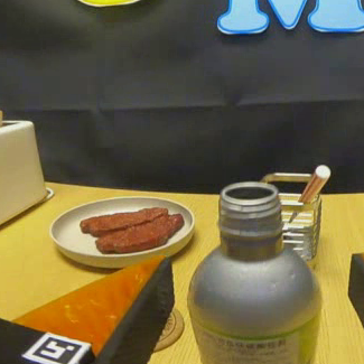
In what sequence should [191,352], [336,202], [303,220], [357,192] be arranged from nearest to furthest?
[191,352]
[303,220]
[336,202]
[357,192]

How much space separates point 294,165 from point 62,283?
524 mm

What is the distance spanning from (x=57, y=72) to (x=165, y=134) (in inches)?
12.42

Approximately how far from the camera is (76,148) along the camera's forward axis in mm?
835

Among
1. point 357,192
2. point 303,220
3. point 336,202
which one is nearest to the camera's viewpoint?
point 303,220

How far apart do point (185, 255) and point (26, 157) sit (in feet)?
1.130

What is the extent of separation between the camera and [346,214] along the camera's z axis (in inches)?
19.97

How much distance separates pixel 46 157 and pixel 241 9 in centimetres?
59.6

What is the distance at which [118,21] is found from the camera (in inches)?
28.71

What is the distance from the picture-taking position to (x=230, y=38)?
2.225 ft

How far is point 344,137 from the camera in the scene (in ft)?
2.225

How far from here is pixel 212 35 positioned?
686 mm

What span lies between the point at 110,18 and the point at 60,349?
2.634 ft

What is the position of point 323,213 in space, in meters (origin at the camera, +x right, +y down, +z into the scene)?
(0.209, 0.060, 0.525)

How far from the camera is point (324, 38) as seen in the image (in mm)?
626

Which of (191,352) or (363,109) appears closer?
(191,352)

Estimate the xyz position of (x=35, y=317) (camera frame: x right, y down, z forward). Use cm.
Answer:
(-5.0, 5.3, 10.8)

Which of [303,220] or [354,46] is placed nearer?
[303,220]

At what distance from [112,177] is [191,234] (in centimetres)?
41.7

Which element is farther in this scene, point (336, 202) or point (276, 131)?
point (276, 131)

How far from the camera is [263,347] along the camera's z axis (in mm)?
136

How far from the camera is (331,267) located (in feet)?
1.232

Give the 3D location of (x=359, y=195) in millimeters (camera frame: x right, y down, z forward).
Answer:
(296, 35, 570)
